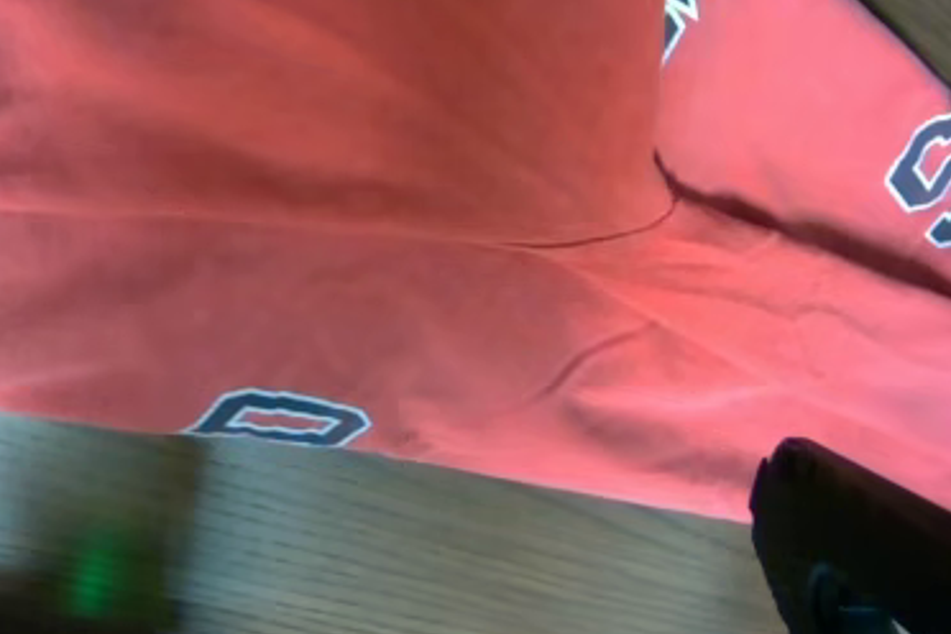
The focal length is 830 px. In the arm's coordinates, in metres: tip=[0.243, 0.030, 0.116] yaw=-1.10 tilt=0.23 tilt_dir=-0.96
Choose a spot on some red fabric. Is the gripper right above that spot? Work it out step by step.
Red fabric: pixel (139, 118)
Going straight down, the gripper lands at: (250, 145)
Gap right in the image ≈ -0.024 m
Gap up in the image ≈ 0.008 m
Image right, in the arm's axes = (cos(yaw), sin(yaw)) = (cos(-1.10), sin(-1.10)) = (0.454, -0.891)
Image up, in the arm's axes = (-sin(yaw), cos(yaw)) = (0.891, 0.454)
Move = gap right × image right + gap up × image up = -0.024 × (0.454, -0.891) + 0.008 × (0.891, 0.454) = (-0.004, 0.025) m
New position = tip + move = (0.243, 0.030) + (-0.004, 0.025) = (0.239, 0.055) m
Distance to move = √((-0.004)² + 0.025²) = 0.025 m
Lined up (within 0.02 m)? 0.025 ≥ 0.02, so no
